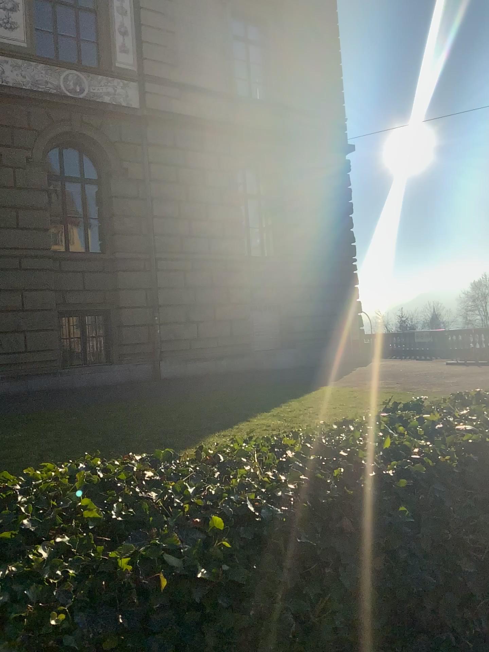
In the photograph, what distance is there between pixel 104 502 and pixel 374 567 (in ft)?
2.44

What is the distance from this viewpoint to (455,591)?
1.53m

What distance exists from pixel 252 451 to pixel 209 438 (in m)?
0.31

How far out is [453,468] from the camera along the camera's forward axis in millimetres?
1814

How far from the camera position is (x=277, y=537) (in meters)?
1.40

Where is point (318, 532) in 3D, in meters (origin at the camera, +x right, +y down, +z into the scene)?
(0.20, 0.58, 1.48)

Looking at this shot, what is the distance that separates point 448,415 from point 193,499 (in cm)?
130

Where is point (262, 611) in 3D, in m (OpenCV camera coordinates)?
(0.04, 0.65, 1.20)

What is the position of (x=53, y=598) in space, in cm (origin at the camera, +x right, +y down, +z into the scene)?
(-38, 56, 108)

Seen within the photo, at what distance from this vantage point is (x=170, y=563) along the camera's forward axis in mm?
1227

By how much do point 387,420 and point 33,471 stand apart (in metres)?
1.41

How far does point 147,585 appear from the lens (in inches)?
45.6

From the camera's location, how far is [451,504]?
67.0 inches

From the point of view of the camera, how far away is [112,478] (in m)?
1.60

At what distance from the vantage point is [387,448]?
1.88 metres

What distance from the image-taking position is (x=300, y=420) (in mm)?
2465
